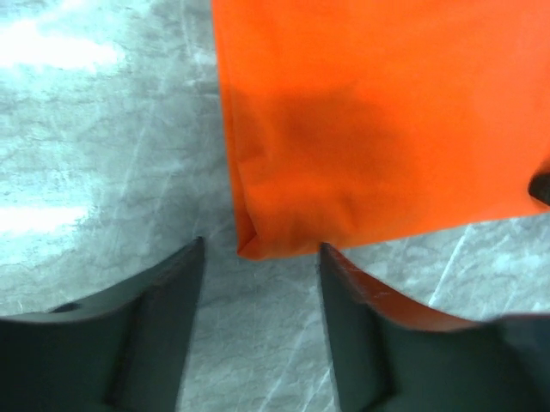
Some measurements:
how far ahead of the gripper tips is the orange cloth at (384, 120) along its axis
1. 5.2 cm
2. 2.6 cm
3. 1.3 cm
1.
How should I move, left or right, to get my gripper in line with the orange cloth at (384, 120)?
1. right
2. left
1.
